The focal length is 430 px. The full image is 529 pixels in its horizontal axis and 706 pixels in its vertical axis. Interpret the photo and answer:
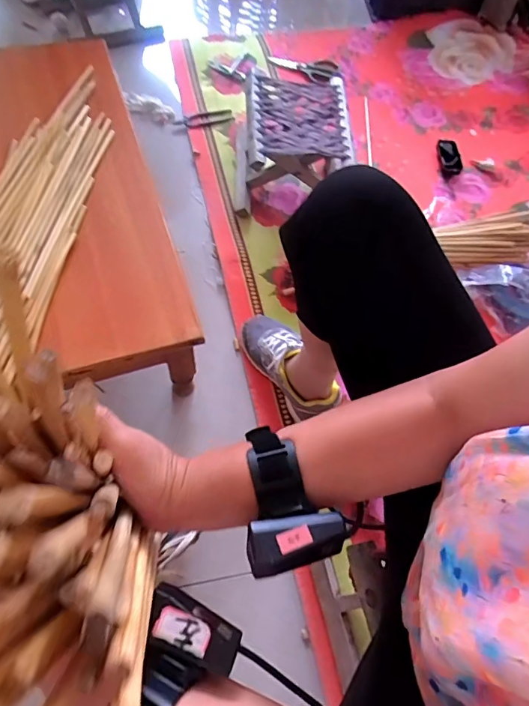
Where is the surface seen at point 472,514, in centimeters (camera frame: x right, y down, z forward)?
(11.9, 9.2, 24.5)

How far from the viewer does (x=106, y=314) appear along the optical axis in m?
0.590

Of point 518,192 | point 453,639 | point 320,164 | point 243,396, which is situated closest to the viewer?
point 453,639

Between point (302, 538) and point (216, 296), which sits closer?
point (302, 538)

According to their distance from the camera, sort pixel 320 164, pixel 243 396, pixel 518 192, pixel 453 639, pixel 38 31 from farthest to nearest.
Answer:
pixel 38 31 > pixel 518 192 > pixel 320 164 > pixel 243 396 > pixel 453 639

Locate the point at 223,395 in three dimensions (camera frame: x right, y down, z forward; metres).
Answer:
(-0.079, 0.081, 0.835)

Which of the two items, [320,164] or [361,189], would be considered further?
[320,164]

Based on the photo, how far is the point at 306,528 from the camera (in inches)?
11.89

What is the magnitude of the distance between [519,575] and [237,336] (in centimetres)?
68.9

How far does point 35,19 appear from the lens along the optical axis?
4.036ft

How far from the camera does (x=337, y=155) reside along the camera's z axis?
0.873m

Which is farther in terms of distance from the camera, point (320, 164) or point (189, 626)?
point (320, 164)

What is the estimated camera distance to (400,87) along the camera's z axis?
3.861ft

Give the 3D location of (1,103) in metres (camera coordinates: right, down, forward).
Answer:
(-0.453, -0.431, 0.760)

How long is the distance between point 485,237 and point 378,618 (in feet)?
2.422

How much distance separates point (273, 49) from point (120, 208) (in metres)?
0.876

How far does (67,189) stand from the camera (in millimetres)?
661

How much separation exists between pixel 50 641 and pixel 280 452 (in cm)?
17.5

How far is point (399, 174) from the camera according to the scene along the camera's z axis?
1.087m

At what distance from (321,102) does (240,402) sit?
0.649 meters

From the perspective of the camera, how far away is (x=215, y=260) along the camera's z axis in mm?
922

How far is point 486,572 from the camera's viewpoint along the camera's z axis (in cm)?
21.8

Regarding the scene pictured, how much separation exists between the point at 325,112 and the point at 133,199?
466 mm
